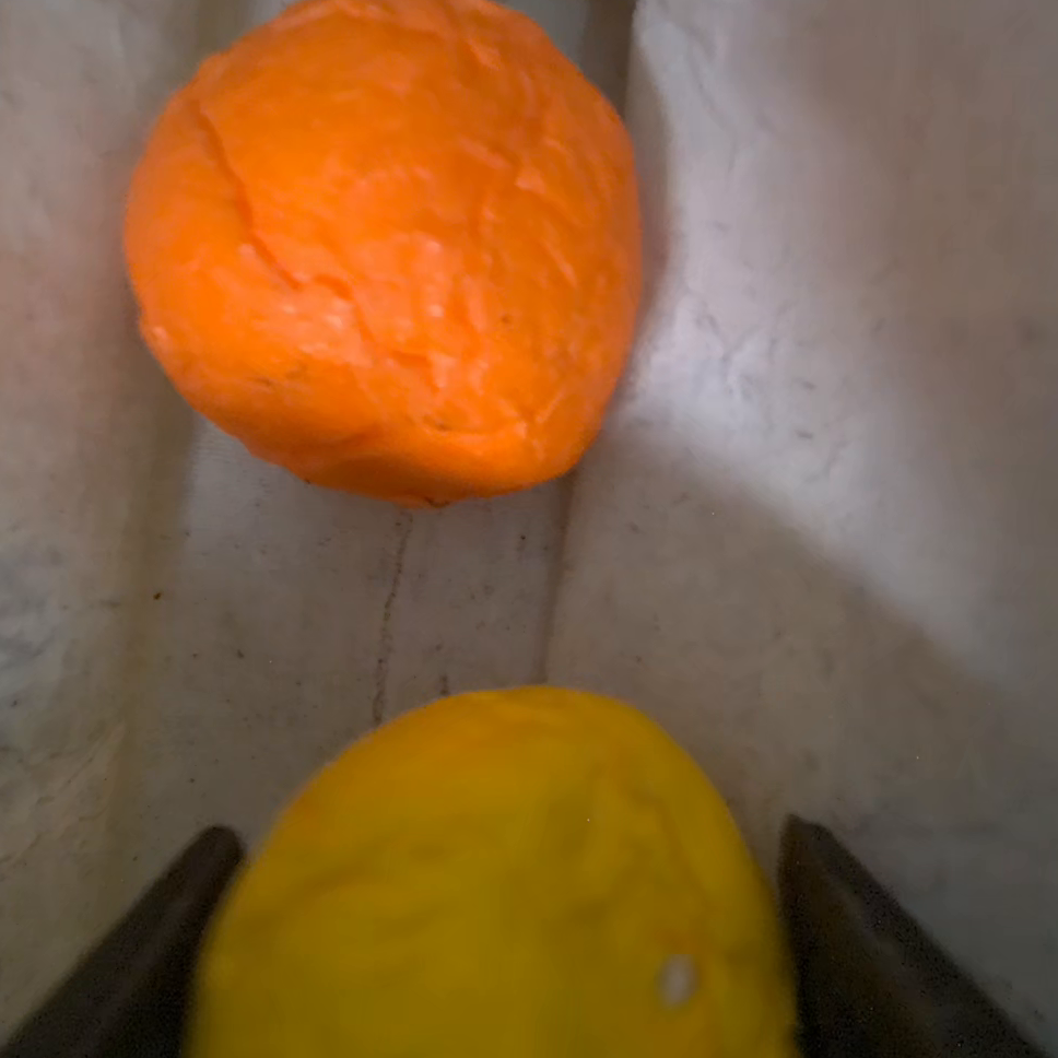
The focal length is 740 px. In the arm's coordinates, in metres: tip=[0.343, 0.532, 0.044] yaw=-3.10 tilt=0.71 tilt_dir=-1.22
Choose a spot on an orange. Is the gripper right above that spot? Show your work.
Orange: pixel (383, 233)
Going straight down, the gripper lands at: (497, 866)
Offset right in the picture ≈ -0.010 m
Offset up in the picture ≈ 0.073 m
Picture right, in the arm's axes = (cos(yaw), sin(yaw)) = (cos(-3.10), sin(-3.10)) = (-0.999, -0.042)
Picture up, in the arm's axes = (-sin(yaw), cos(yaw)) = (0.042, -0.999)
Move = offset right × picture right + offset up × picture up = -0.010 × (-0.999, -0.042) + 0.073 × (0.042, -0.999) = (0.013, -0.073) m
New position = tip + move = (0.343, 0.532) + (0.013, -0.073) = (0.356, 0.459) m
Distance to move = √(0.013² + (-0.073)²) = 0.074 m
Lined up (within 0.02 m)? 0.074 ≥ 0.02, so no
